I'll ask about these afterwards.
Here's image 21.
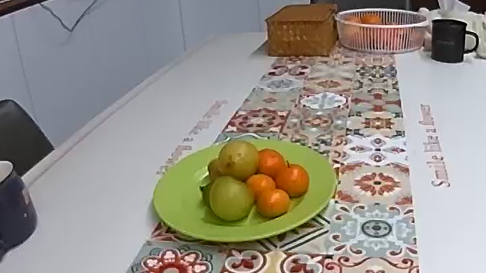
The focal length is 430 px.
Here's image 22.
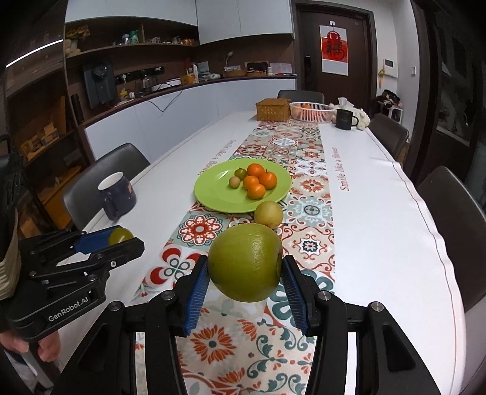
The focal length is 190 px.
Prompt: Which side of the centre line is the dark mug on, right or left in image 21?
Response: left

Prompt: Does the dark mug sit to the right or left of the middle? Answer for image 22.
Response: left

